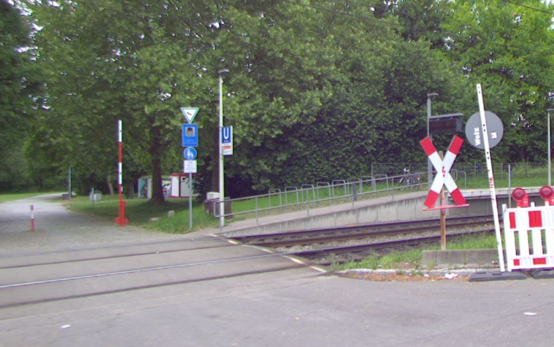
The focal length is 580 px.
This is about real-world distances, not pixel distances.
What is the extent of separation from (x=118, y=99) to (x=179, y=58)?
168 inches

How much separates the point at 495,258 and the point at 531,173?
28.4 meters

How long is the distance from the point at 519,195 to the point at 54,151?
99.1 feet

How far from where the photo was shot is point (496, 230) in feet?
34.6

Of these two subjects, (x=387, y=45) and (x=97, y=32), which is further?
(x=387, y=45)

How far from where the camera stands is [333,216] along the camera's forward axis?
2028 cm

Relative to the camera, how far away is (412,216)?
73.1 ft

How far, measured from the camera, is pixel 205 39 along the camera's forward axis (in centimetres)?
2852

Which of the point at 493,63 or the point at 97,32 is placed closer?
the point at 97,32

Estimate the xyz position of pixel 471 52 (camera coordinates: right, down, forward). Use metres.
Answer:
(14.62, -8.77, 41.89)

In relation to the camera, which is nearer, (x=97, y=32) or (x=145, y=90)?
(x=145, y=90)

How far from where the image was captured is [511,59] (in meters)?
41.0

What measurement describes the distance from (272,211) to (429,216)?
6.18 metres

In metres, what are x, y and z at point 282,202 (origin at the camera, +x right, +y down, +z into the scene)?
(0.24, 1.06, 22.49)

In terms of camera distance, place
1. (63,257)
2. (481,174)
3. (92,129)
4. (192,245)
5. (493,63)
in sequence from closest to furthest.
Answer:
(63,257) → (192,245) → (481,174) → (92,129) → (493,63)

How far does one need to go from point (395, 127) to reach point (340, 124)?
3.00 meters

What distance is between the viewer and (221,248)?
538 inches

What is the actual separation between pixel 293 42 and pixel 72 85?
13.1 meters

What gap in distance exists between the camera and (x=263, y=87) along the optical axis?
2854cm

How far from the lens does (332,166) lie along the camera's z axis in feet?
93.3

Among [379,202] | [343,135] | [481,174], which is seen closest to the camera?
[379,202]

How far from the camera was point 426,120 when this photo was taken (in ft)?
93.5

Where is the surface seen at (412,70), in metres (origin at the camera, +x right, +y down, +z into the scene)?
(7.07, -5.17, 29.39)
